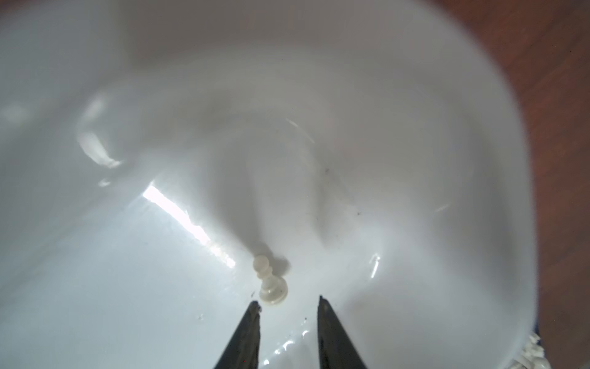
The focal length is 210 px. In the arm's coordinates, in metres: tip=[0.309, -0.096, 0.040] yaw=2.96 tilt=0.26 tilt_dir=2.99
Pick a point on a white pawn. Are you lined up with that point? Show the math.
White pawn: at (270, 283)
Going straight down, the gripper lands at: (277, 272)
Offset right in the image ≈ -0.004 m
Offset up in the image ≈ -0.007 m
Image right, in the arm's axes = (cos(yaw), sin(yaw)) = (cos(2.96), sin(2.96)) = (-0.984, 0.181)
Image up, in the arm's axes = (-sin(yaw), cos(yaw)) = (-0.181, -0.984)
Move = offset right × image right + offset up × image up = -0.004 × (-0.984, 0.181) + (-0.007) × (-0.181, -0.984) = (0.005, 0.006) m
New position = tip + move = (0.309, -0.096) + (0.005, 0.006) = (0.314, -0.090) m
Distance to move = √(0.005² + 0.006²) = 0.008 m
Lined up (within 0.02 m)? 0.008 < 0.02, so yes
